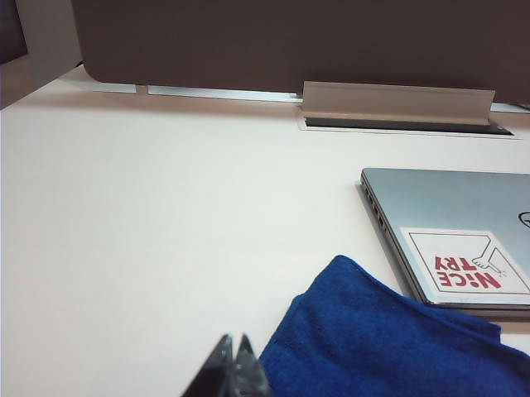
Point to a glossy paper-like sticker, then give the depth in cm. (468, 263), 32.7cm
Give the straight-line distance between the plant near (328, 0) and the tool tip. There isn't a plant in this view.
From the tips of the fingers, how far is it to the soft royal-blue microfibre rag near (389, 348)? 19.0cm
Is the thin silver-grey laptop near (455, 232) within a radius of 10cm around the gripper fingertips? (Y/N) N
